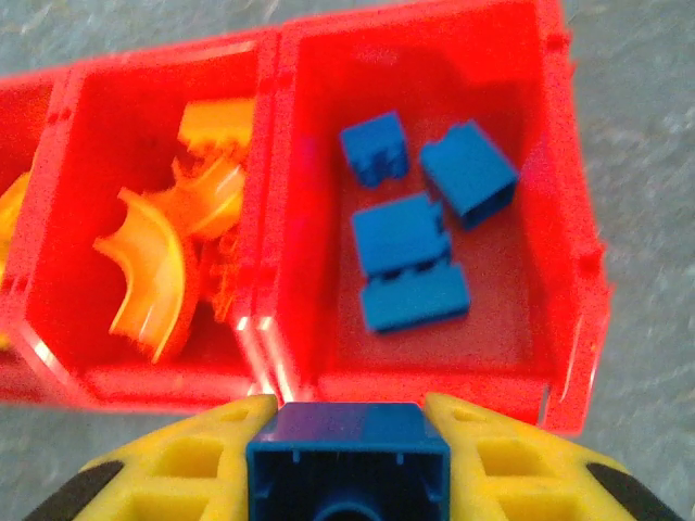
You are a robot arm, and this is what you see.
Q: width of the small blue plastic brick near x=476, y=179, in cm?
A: 3.4 cm
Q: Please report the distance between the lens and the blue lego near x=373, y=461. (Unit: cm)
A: 7.5 cm
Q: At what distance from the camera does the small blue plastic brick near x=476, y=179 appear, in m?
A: 0.202 m
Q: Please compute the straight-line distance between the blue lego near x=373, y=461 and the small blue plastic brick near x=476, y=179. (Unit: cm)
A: 15.7 cm
